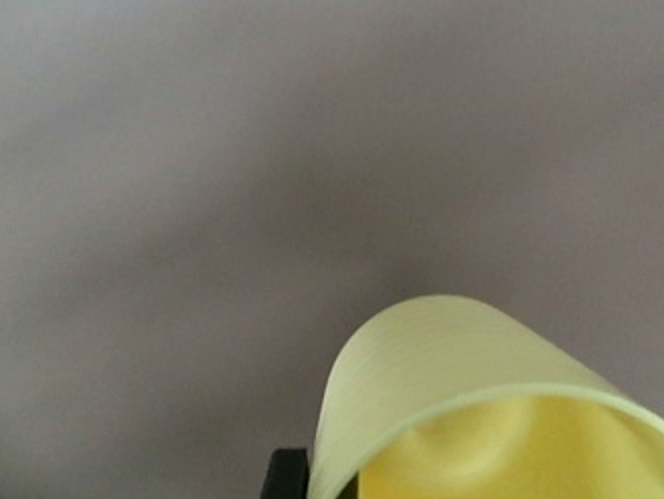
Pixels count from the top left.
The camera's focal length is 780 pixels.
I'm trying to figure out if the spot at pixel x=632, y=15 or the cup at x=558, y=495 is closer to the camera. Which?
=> The cup at x=558, y=495
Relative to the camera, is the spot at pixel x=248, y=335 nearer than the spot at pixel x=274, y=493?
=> No
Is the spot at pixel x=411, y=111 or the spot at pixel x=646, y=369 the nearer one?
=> The spot at pixel x=411, y=111
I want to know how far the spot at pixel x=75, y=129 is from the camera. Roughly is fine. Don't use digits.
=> Two hundred eighty-two millimetres
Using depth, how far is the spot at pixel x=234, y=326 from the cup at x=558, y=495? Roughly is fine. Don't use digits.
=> One hundred fifty-two millimetres
